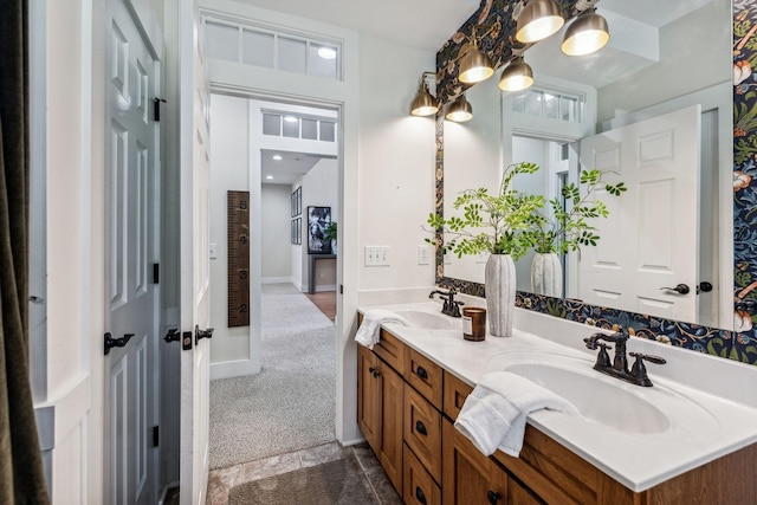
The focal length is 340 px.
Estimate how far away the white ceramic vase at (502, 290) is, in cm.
146.3
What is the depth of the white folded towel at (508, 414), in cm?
80.7
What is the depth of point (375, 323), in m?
1.688
